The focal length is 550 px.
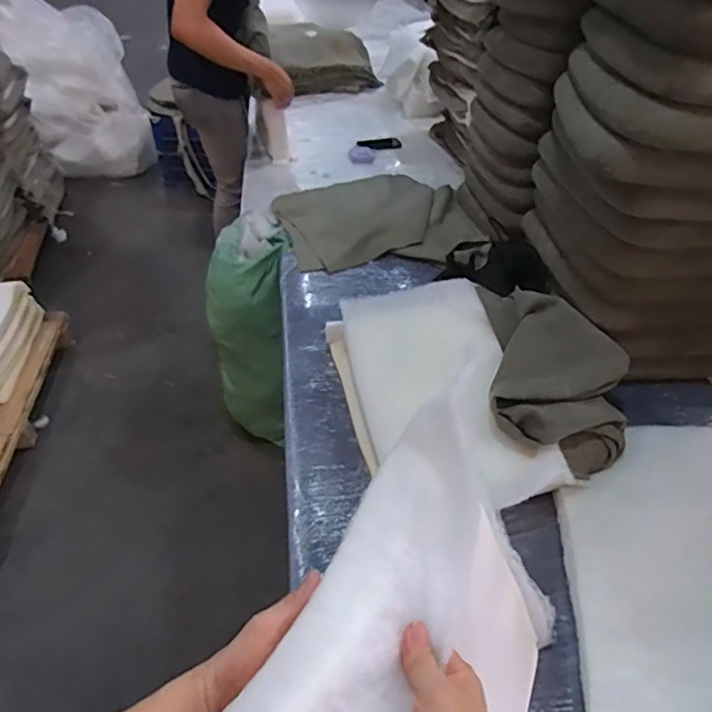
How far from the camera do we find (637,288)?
3.405 ft

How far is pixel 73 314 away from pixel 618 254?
2.070 metres

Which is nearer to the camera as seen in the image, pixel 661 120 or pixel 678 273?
pixel 661 120

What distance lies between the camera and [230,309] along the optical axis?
59.39 inches

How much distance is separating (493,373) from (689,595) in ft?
1.483

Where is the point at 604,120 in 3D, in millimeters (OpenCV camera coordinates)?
(399, -377, 883)

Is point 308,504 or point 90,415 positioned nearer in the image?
point 308,504

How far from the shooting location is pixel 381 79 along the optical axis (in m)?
2.493

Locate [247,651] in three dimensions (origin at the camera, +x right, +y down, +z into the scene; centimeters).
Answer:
(-8.8, 24.0, 44.6)

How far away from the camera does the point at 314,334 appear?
4.137ft

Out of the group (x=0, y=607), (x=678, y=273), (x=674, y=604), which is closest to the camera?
(x=674, y=604)

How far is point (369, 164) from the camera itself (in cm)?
197.5

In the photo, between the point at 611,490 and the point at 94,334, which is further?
the point at 94,334

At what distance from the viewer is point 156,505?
1721 millimetres

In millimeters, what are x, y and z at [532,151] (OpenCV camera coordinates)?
(410, -477, 1282)

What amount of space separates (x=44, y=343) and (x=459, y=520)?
1.943 meters

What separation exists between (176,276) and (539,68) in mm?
1730

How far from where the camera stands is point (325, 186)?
1.815 metres

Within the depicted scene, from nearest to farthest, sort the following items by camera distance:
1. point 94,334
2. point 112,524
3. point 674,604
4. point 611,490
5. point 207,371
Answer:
point 674,604
point 611,490
point 112,524
point 207,371
point 94,334

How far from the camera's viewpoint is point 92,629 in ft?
4.981

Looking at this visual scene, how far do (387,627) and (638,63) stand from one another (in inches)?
33.98

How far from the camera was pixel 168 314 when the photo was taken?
88.15 inches

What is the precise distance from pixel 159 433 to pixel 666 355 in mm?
1525
